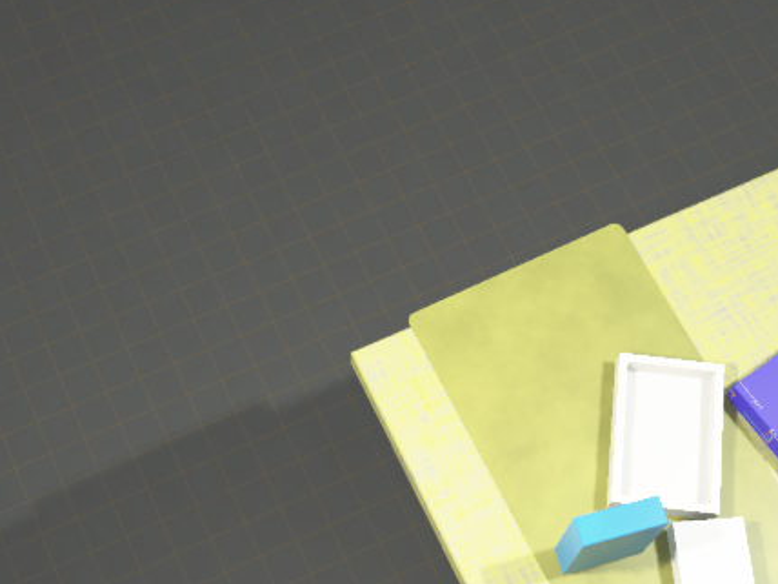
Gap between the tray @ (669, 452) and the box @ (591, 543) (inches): 0.6
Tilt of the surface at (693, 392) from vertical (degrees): 90
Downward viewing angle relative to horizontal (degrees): 66
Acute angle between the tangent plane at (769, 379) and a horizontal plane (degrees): 0
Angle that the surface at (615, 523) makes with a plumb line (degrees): 90
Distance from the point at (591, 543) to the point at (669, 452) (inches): 6.7
